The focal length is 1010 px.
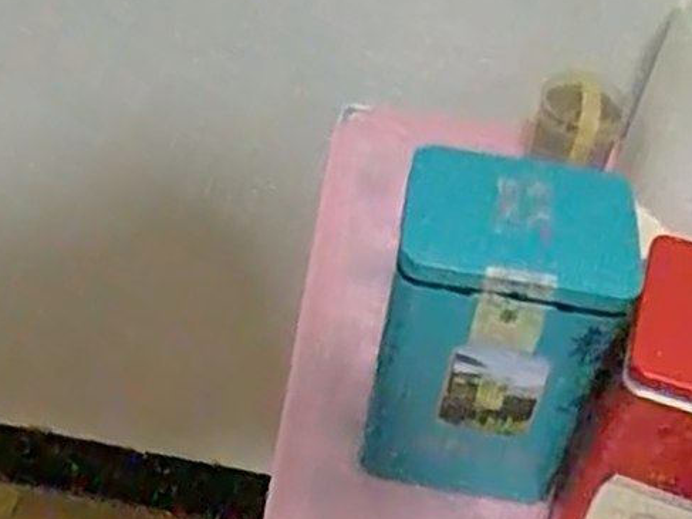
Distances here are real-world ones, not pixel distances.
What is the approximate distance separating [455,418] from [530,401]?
0.034m

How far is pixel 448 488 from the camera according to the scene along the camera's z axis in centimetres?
45.2

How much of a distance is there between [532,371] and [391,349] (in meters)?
0.055

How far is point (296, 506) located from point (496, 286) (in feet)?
0.488

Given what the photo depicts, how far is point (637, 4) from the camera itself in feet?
1.885

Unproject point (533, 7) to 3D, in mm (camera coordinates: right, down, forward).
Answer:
(115, -154, 614)

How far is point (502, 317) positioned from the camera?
36.6 centimetres

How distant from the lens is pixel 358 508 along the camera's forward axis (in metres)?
0.448

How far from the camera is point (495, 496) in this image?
1.483 ft

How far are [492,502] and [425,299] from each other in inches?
5.08

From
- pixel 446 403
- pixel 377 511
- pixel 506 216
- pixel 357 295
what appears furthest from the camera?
pixel 357 295

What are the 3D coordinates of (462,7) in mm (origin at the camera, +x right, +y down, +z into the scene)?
(73, -157, 628)

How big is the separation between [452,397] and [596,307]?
75mm

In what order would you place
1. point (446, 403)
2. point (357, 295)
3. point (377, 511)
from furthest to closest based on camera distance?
point (357, 295)
point (377, 511)
point (446, 403)

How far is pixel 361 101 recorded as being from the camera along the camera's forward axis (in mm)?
633

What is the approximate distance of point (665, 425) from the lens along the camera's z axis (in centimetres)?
39.4

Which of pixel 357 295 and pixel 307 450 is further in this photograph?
pixel 357 295

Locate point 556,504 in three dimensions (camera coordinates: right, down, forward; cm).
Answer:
(9.0, 10.4, 44.1)

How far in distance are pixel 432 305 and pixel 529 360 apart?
0.044m

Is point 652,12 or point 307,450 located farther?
point 652,12

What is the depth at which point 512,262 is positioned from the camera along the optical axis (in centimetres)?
35.8

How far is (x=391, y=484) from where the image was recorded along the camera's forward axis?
0.457 m

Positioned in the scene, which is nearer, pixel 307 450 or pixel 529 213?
pixel 529 213
